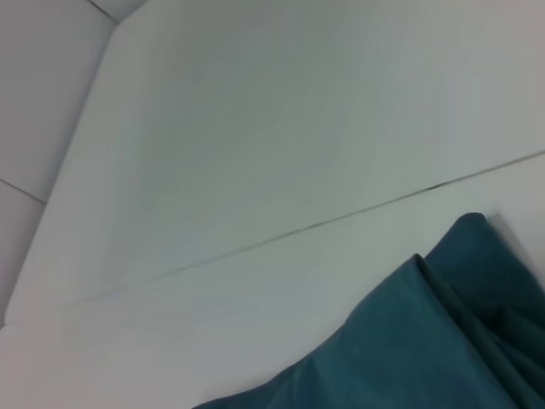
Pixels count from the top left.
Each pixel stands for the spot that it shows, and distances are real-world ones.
The distance separating the spot at [5, 4] and the spot at [125, 62] is roughly 20.2 centimetres.
The depth gap between the spot at [98, 249] and the farther spot at [125, 62] is 25.9 centimetres.
Seen from the camera, the spot at [5, 4] lies further off than the spot at [150, 358] by about 43.0 centimetres.
The spot at [283, 154] has a depth from the camera of 59.8 centimetres.
The estimated depth of the spot at [96, 311] from the camera is 71.5 centimetres.
The 3D distance between the spot at [18, 169] and the spot at [96, 311] comes to 37.6 centimetres.
The picture puts the spot at [18, 169] at a depth of 98.9 centimetres.
The Euclidean distance from the spot at [150, 358] to the spot at [98, 249] measures 23.6 centimetres.
